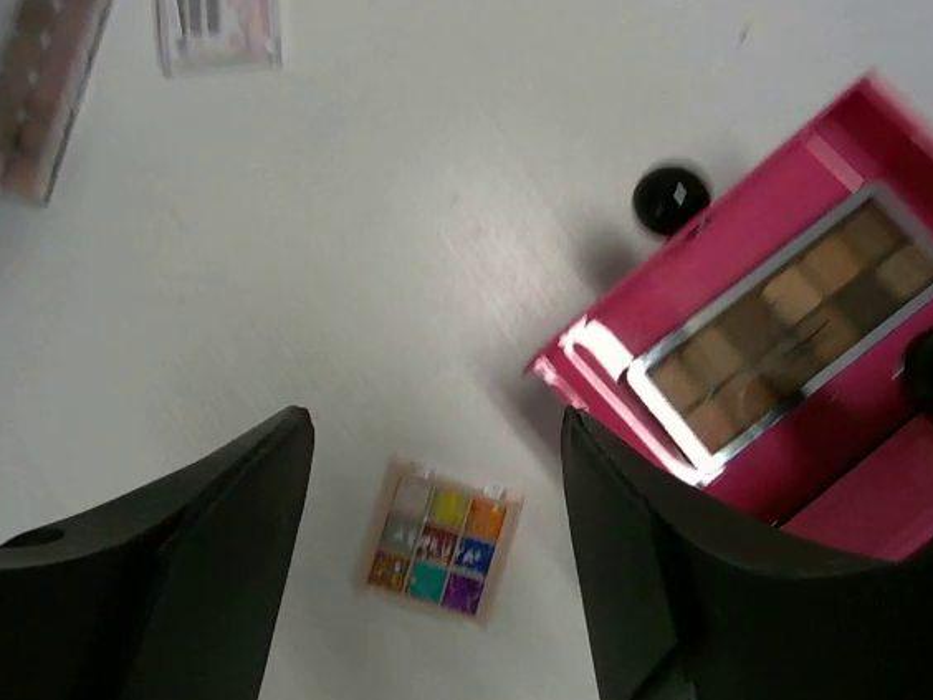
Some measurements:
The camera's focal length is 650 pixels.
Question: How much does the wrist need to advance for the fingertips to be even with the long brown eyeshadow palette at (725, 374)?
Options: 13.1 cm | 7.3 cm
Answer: 7.3 cm

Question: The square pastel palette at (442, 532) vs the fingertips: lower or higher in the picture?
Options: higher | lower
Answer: lower

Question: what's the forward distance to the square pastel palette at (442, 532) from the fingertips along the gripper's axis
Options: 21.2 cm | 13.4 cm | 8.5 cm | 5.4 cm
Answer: 5.4 cm

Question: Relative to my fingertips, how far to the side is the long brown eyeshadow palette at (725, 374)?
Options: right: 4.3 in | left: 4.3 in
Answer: right: 4.3 in

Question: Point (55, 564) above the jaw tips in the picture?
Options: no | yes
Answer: no

